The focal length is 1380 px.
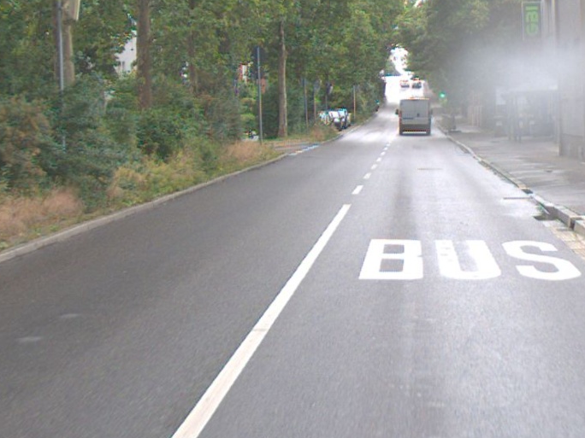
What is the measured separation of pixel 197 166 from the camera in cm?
3076

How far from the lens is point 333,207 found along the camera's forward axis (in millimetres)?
22071

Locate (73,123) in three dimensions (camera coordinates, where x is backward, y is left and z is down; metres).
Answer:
(-21.16, 3.25, -1.39)

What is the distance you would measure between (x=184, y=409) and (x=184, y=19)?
3181 cm

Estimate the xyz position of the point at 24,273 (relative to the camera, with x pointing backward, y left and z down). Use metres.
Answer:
(-14.32, 2.66, 0.51)

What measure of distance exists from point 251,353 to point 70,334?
1.73m

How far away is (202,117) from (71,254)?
70.9ft

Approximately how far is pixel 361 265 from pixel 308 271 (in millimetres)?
662

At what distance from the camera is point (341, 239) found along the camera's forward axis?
54.8 feet

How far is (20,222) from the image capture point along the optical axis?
17.1 meters

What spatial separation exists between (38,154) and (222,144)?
1454 centimetres

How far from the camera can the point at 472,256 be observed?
14399 millimetres

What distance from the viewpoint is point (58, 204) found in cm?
1948

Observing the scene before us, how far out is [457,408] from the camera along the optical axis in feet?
23.9

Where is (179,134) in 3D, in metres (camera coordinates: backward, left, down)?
(-30.76, 2.47, -1.79)

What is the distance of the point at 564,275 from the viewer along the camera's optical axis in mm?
12955

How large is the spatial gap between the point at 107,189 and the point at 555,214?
22.6 ft

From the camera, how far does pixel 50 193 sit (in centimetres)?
1926
